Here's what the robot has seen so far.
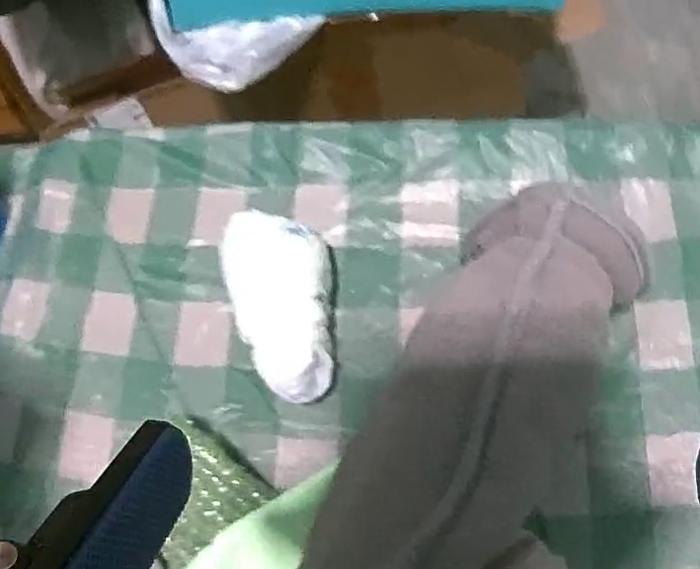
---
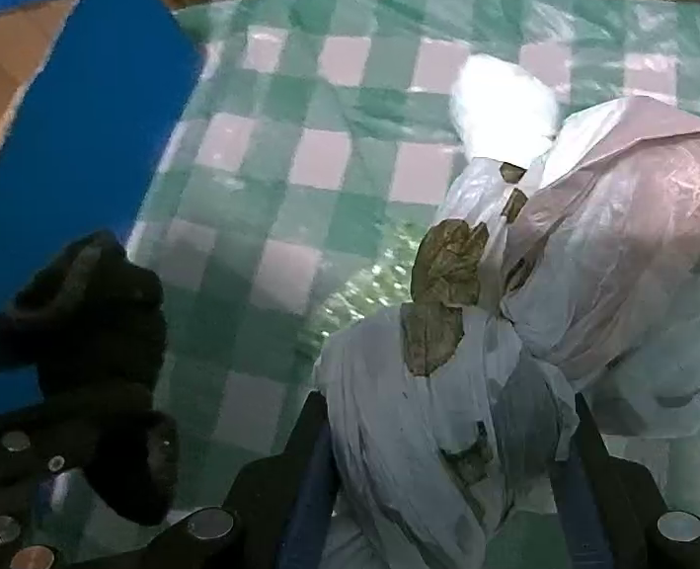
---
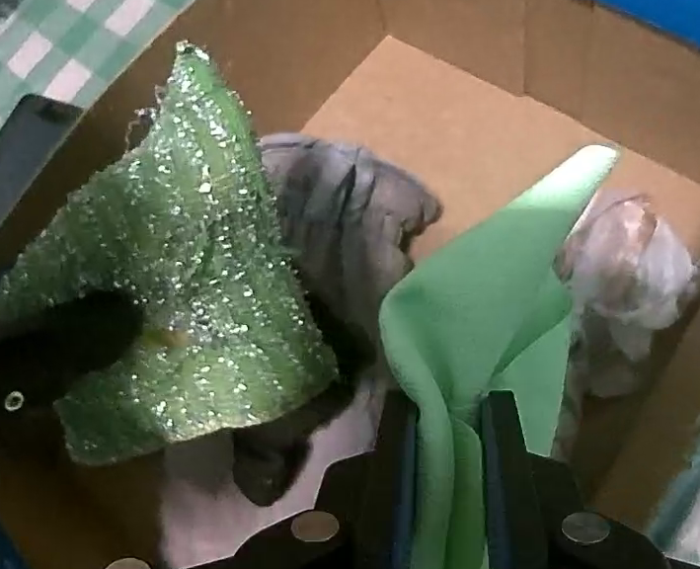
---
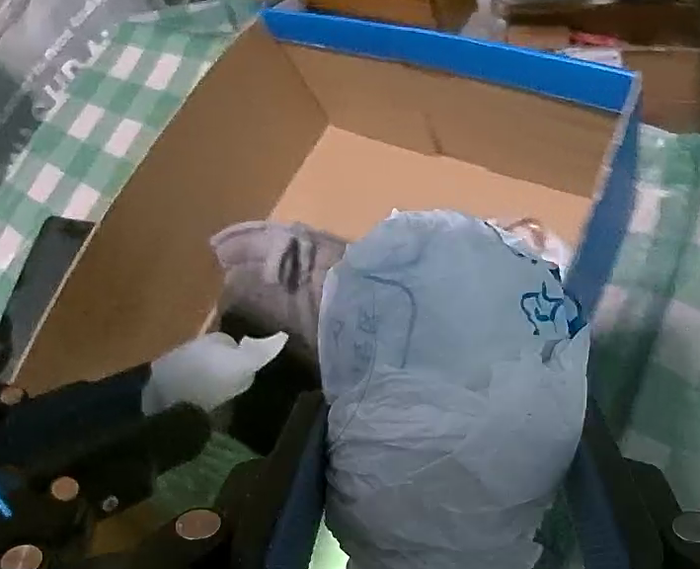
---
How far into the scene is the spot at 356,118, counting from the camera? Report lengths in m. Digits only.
0.386
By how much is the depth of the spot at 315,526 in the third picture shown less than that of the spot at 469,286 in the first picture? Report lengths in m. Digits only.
0.158
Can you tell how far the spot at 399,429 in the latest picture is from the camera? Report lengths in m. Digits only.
0.094
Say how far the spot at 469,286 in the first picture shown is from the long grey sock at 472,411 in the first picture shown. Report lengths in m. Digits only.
0.056
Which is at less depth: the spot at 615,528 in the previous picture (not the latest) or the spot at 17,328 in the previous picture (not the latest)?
spot at 615,528 in the previous picture (not the latest)
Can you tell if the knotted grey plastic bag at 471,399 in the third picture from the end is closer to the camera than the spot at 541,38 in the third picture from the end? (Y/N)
Y
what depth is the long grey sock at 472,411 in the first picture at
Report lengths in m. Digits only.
0.201
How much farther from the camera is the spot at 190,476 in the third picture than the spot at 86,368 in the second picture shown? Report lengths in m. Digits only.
0.106
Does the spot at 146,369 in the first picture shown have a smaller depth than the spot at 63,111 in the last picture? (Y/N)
Y
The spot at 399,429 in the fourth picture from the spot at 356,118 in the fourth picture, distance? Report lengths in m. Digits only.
0.320
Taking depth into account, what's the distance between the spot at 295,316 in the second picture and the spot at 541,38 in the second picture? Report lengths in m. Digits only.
0.204
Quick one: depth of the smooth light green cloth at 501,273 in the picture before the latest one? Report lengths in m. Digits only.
0.120
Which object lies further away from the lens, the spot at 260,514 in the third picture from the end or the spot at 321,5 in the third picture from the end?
spot at 321,5 in the third picture from the end
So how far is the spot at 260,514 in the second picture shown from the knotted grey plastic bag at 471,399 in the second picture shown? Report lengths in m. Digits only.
0.038
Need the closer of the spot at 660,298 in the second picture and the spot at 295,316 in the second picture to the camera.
spot at 660,298 in the second picture
